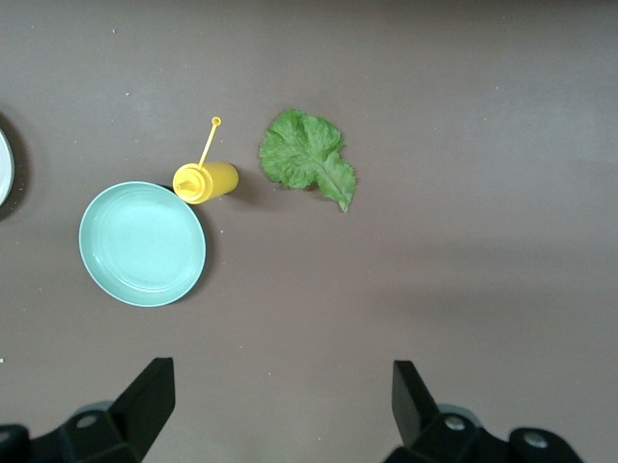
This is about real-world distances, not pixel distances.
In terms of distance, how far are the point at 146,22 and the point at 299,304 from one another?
18.95 inches

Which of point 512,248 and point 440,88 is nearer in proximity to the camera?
point 440,88

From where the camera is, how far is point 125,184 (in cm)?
55.6

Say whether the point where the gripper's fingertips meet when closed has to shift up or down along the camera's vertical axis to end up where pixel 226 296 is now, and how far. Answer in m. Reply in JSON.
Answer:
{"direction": "down", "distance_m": 0.044}

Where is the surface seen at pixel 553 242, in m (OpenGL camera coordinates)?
(0.376, -0.015, -0.575)

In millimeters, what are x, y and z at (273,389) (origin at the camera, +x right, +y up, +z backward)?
(-65, -269, -641)

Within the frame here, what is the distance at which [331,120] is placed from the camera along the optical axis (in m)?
0.553

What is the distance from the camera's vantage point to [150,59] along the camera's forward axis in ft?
1.790

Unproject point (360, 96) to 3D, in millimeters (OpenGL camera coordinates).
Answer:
(72, 200, -545)

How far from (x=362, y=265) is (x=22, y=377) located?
0.628 metres

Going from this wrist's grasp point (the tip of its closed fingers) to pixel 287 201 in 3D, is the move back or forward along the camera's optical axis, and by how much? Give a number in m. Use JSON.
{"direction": "forward", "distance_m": 0.415}

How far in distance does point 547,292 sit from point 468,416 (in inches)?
9.77

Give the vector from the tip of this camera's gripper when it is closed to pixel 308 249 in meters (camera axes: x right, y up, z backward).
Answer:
(0.006, 0.034, -0.428)

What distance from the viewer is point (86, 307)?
0.625 metres

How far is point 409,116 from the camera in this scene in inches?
21.58

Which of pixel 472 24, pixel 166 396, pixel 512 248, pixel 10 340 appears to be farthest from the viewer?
pixel 10 340

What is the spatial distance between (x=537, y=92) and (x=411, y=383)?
0.563m

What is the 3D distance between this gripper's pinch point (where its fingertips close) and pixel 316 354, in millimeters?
484

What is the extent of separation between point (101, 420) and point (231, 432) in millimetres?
638

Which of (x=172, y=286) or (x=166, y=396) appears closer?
(x=166, y=396)

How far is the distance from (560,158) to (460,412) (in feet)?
1.456

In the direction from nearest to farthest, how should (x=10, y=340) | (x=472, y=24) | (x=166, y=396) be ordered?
1. (x=166, y=396)
2. (x=472, y=24)
3. (x=10, y=340)

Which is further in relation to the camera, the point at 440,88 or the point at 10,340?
the point at 10,340

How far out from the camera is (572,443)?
63.8 cm

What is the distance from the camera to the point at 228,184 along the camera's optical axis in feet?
1.680

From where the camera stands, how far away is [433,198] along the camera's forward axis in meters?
0.569

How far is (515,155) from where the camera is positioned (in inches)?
21.78
